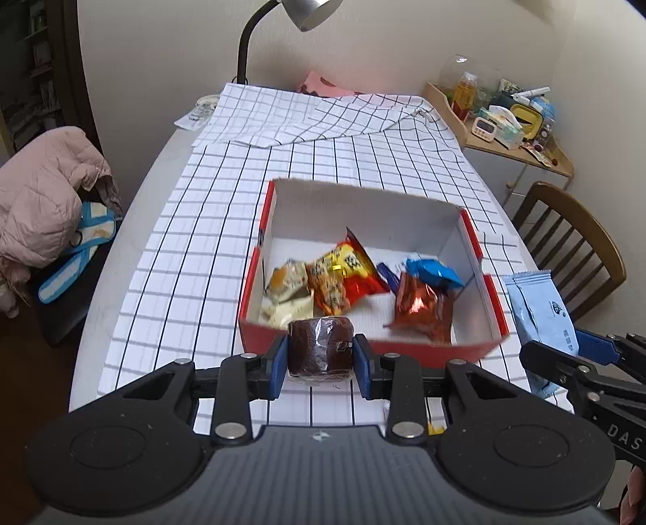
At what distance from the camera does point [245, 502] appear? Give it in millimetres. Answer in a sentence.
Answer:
Seen from the camera, point [245, 502] lies at a depth of 40 millimetres.
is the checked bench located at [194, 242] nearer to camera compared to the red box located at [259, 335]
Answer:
No.
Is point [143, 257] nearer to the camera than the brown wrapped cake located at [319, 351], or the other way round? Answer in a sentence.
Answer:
Of the brown wrapped cake located at [319, 351] and point [143, 257], nearest the camera position is the brown wrapped cake located at [319, 351].
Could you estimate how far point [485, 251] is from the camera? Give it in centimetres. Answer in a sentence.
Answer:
The depth of point [485, 251] is 51.1 centimetres.
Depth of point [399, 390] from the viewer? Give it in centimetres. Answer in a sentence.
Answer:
Measured from the camera, point [399, 390] is 7.9 centimetres away.
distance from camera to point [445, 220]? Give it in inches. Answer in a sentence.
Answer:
The distance between the lens and point [445, 220] is 16.6 inches.
